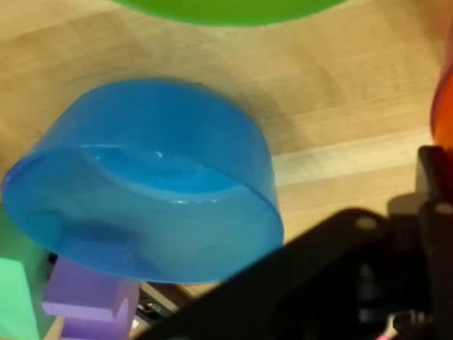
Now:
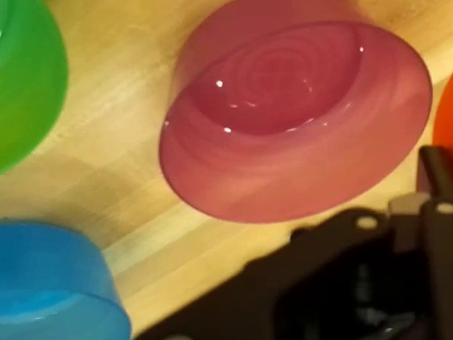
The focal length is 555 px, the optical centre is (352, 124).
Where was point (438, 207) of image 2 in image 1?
on the gripper
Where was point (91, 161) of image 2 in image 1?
[317, 55]
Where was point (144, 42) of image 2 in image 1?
out of view
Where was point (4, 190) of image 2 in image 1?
[216, 52]
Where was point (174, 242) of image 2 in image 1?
[339, 177]
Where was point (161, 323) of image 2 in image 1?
on the gripper
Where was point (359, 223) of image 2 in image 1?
on the gripper
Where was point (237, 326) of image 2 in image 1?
on the gripper
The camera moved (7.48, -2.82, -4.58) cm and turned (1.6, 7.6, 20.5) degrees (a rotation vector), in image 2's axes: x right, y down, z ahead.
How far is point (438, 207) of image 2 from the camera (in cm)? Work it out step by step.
In image 1: it moves with the camera, so can't triangulate
Depth ≈ 12.6 cm
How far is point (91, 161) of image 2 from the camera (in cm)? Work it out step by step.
In image 1: (317, 55)
Lens distortion: small
Without the rotation = (317, 55) rotated by (-1.6, -7.6, -20.5) degrees = (224, 99)
Parallax in x = 224 - 91 = 133 px
Pixels from centre = 224 - 352 = -128 px
Depth = (focal length × move right - pixels from centre × move ahead) / parallax = (555 × 7.48 - (-128) × (-4.58)) / 133 = (4151.4 - 586.24) / 133 = 3565.16 / 133 = 26.8 cm
